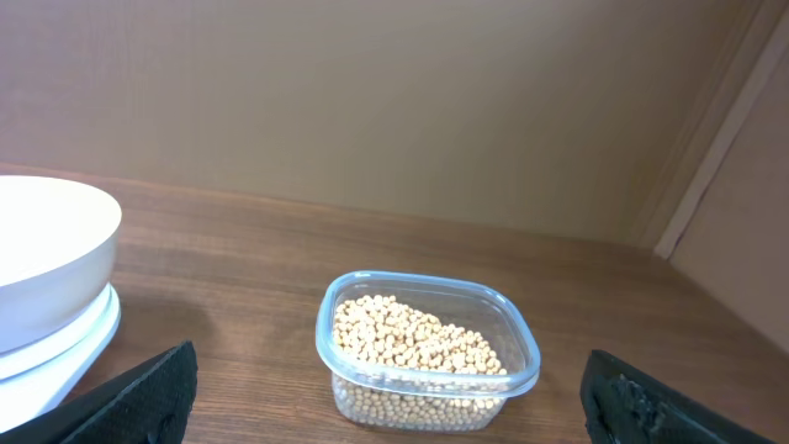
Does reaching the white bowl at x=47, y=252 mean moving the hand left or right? left
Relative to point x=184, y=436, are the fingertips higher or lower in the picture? higher
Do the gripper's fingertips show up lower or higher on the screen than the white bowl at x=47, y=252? lower
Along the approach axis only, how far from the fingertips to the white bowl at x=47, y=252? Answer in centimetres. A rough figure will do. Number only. 21
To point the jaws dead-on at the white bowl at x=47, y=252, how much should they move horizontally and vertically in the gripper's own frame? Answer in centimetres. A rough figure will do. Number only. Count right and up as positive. (-28, -9)
